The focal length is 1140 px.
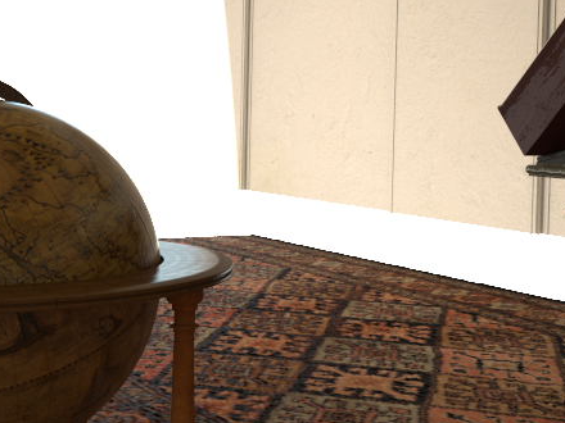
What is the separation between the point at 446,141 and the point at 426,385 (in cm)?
974

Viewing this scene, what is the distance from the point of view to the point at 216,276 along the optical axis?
2796mm

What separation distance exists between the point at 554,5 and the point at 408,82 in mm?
3024

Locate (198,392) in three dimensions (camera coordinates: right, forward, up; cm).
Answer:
(-39, 556, -86)

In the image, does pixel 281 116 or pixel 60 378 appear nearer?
pixel 60 378

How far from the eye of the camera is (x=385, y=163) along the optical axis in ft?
54.5

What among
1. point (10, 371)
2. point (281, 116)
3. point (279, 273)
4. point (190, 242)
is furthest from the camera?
point (281, 116)

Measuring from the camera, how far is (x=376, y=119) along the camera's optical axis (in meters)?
16.8

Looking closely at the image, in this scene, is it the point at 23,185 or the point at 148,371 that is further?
the point at 148,371

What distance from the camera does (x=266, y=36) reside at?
19.7 metres

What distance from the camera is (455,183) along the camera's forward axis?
591 inches

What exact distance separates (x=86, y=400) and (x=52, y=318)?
28 centimetres

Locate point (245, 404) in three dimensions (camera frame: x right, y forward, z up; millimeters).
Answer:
(-162, 5354, -889)

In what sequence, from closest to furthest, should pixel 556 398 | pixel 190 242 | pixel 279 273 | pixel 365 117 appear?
1. pixel 556 398
2. pixel 279 273
3. pixel 190 242
4. pixel 365 117

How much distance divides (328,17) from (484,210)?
4.99 meters

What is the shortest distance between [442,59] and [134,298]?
13075 mm

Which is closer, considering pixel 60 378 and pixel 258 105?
pixel 60 378

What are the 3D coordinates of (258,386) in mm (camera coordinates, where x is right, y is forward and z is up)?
(-111, 5700, -861)

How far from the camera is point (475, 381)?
19.0 ft

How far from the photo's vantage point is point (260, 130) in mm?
20008

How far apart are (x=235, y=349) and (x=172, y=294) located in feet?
13.1

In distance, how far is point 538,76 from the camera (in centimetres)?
451

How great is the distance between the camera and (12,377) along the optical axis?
8.60ft
